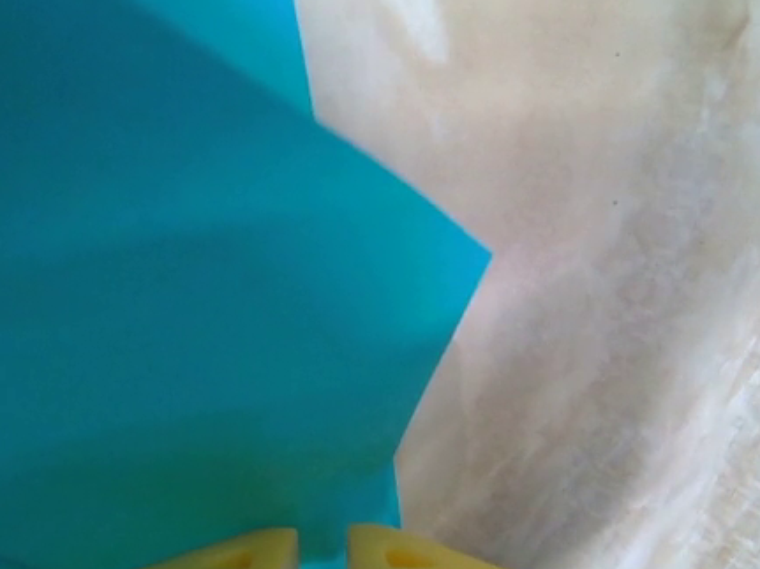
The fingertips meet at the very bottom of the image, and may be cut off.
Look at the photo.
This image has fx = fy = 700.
For the TCP to aim directly at the thin turquoise-blue paper located at (x=104, y=317), the required in-plane correction is 2.0 centimetres to the left and 4.2 centimetres up.
